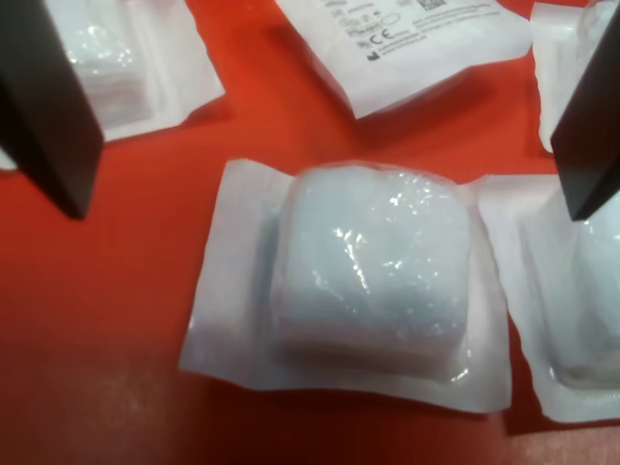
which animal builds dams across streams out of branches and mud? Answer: Beavers build dams out of branches and mud.
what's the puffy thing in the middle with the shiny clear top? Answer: It's a sealed packet with something white inside, under clear plastic film.
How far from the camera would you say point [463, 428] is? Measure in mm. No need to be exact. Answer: about 153 mm
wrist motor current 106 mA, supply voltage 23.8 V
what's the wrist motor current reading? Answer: 106 mA
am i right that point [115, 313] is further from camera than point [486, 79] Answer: no
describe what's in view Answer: Several white sealed packets lie on a red surface, one of them showing printed markings, with dark gripper fingers at the left and right edges.
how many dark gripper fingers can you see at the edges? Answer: Two.
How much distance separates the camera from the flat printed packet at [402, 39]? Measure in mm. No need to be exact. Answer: about 187 mm
